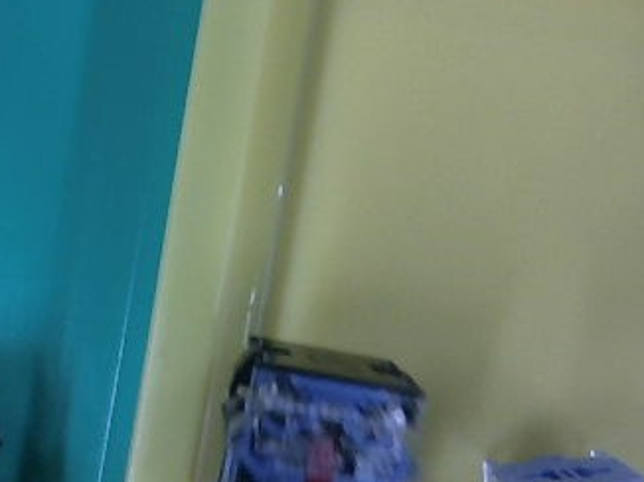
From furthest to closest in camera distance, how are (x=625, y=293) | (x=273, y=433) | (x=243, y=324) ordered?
(x=625, y=293) → (x=243, y=324) → (x=273, y=433)

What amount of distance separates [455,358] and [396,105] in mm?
63

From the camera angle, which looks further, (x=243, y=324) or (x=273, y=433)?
(x=243, y=324)

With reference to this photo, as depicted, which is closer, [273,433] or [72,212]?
[273,433]

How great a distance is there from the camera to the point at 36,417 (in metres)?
0.217

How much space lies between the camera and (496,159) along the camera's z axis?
22.6cm

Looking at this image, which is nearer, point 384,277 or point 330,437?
point 330,437

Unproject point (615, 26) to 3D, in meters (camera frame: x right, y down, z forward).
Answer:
(0.070, -0.051, 0.228)

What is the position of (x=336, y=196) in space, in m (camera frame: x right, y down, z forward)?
(0.003, -0.011, 0.222)

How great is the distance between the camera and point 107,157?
216 millimetres

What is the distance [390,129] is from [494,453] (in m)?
0.084

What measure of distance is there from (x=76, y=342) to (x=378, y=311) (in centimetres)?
7.3

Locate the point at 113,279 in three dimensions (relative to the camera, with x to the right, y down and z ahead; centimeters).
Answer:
(-5.0, 0.9, 21.7)

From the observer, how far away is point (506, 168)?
227mm

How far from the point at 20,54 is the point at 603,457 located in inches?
6.66

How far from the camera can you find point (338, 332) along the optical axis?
22.4 cm

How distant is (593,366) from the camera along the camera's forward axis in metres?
0.232

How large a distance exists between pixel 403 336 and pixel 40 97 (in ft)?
0.342

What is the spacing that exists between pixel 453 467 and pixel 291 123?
93 mm

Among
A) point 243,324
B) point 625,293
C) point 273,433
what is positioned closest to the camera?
point 273,433

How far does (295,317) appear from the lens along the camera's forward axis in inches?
8.73

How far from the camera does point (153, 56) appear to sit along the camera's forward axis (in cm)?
21.6

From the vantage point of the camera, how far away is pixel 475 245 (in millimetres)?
227
